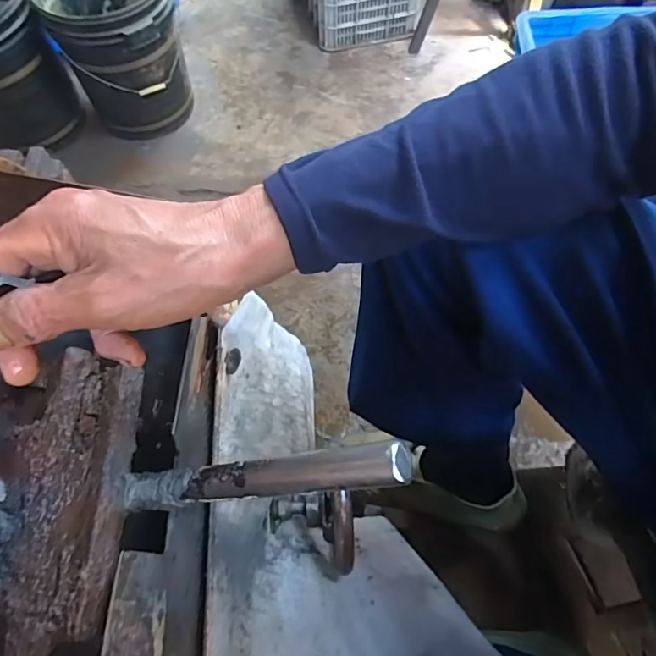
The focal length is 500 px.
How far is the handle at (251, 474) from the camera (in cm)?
25.8
